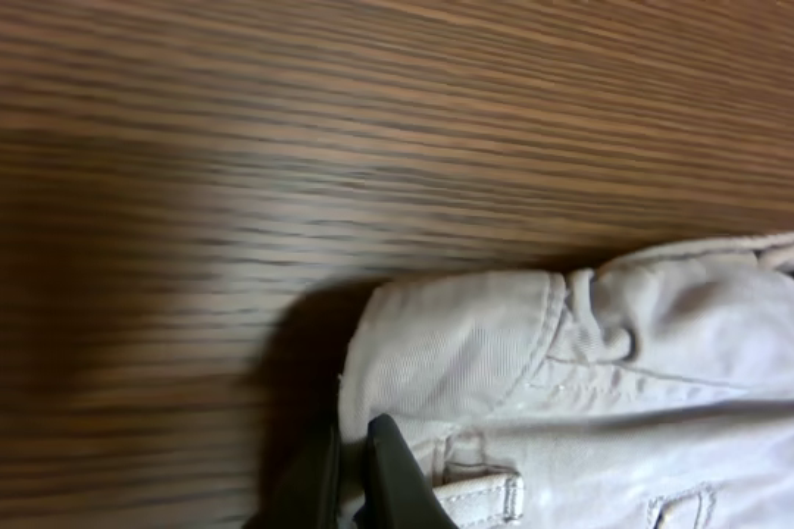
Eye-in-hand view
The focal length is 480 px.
| fingertip-to-beige cloth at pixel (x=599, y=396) lateral offset | Right 77 millimeters |
| distance camera to the beige cloth | 148 millimeters |
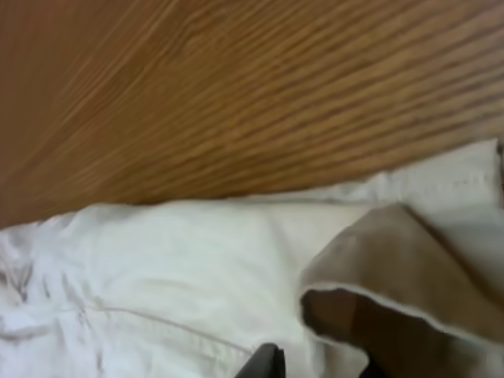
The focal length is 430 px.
| fingertip-to-pale cloth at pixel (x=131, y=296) lateral offset | Left 87 millimeters |
| distance camera to the pale cloth | 207 millimeters |
